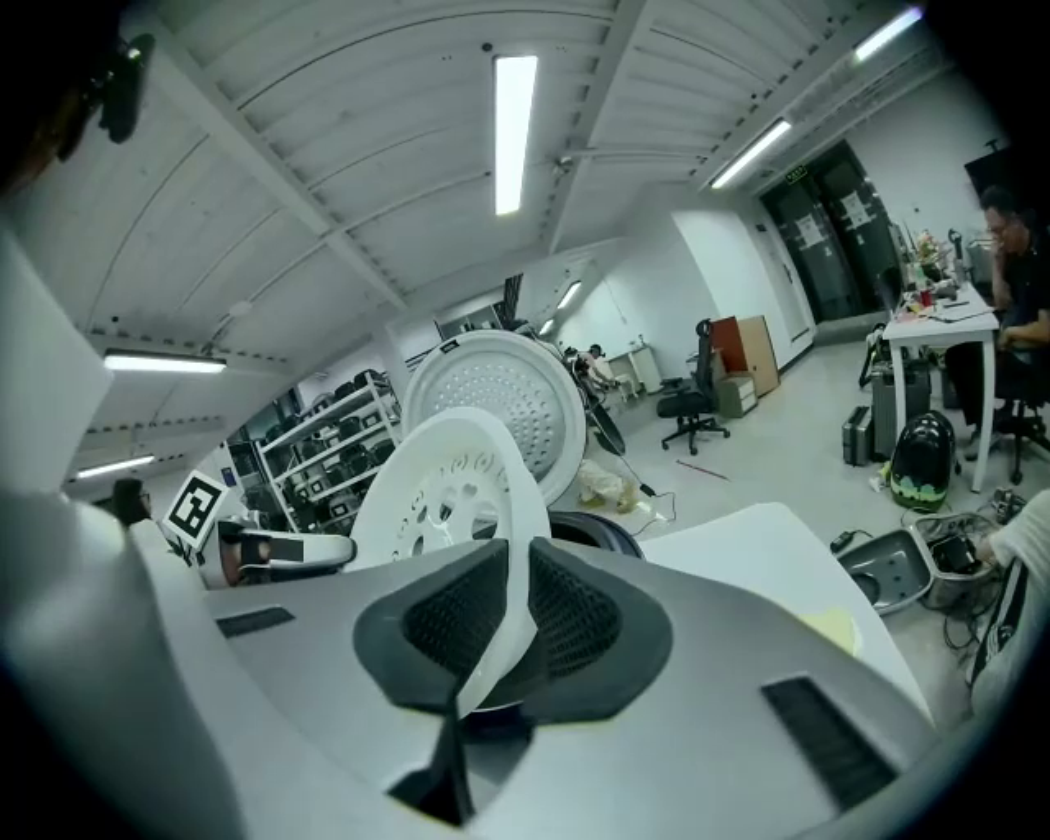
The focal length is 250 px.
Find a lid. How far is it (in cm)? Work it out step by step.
Pixel: (509, 389)
Edge pixels: (421, 364), (584, 443)
Size in the image = sqrt((584 - 421)^2 + (443 - 364)^2) = 181 px
Actual size: about 25.1 cm
Distance from the camera = focal length * actual size / size in the image = 250 * 25.1 / 181 = 34.7 cm
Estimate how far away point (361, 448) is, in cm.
274.8
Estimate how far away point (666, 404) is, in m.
2.229
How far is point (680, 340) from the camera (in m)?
2.944
